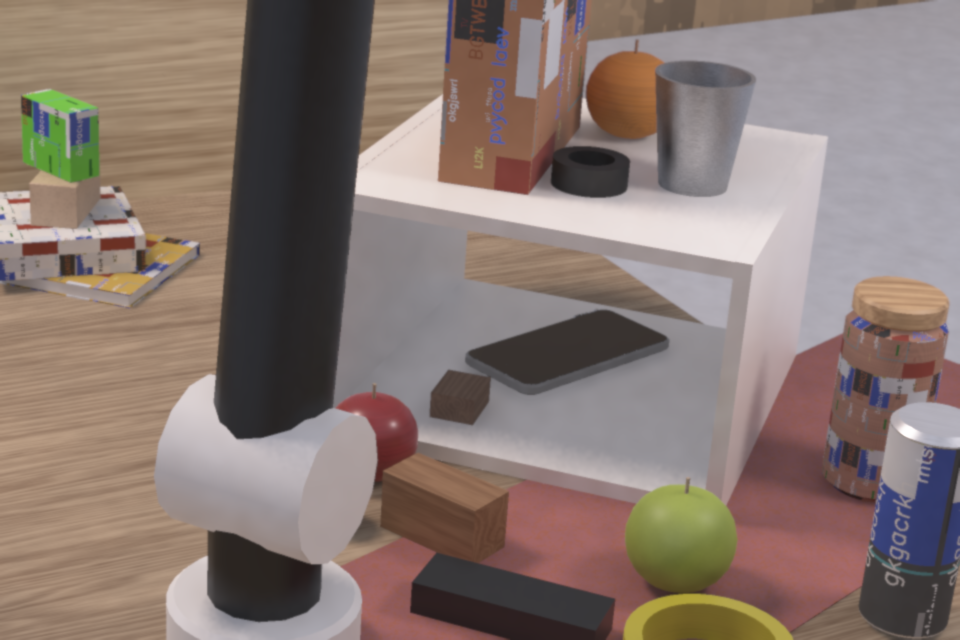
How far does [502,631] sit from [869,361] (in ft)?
1.042

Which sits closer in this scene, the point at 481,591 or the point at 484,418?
the point at 481,591

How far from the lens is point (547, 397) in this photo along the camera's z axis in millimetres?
1333

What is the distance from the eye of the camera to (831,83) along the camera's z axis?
4.626 m

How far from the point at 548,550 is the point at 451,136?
280 mm

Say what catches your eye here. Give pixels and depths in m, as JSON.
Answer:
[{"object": "can", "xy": [915, 525], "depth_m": 1.056}, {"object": "block", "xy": [444, 508], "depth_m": 1.129}]

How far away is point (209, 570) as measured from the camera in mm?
1008

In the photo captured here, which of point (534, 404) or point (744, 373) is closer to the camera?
point (744, 373)

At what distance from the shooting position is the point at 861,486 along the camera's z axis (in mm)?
1234

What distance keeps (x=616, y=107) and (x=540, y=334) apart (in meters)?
0.195

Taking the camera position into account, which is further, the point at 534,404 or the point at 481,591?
the point at 534,404

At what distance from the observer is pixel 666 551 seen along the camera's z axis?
1087 mm

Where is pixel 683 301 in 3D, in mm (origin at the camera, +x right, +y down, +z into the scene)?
(357, -32, 3242)

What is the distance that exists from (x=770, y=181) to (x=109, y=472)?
0.491 m

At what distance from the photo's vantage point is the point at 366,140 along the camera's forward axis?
5.835 ft

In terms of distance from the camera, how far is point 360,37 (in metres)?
0.912

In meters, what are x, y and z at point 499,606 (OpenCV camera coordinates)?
(0.011, 0.163, 1.055)

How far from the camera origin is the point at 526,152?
121.2 cm
